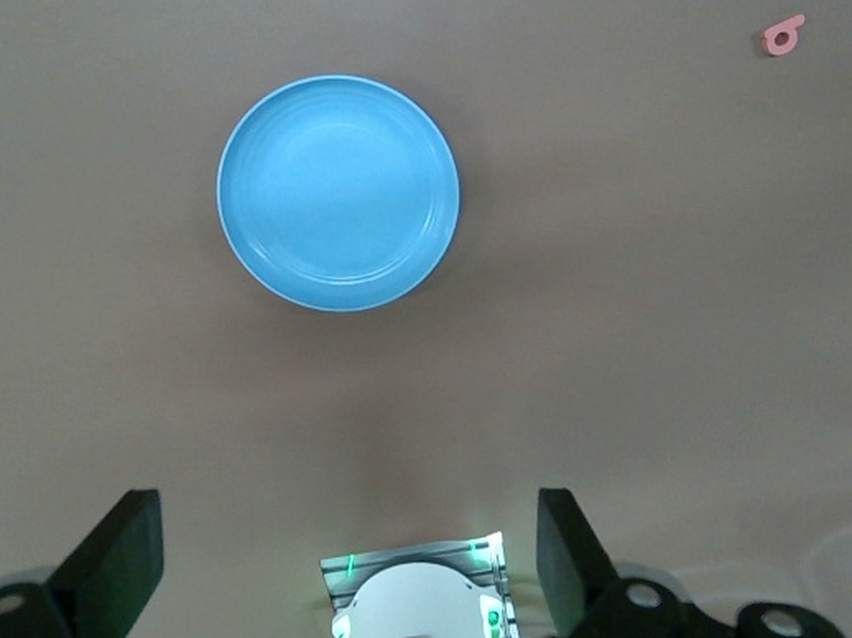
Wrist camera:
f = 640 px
Is the blue plate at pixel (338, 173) at a distance of less than 600 millimeters from the tips of the gripper fingers? yes
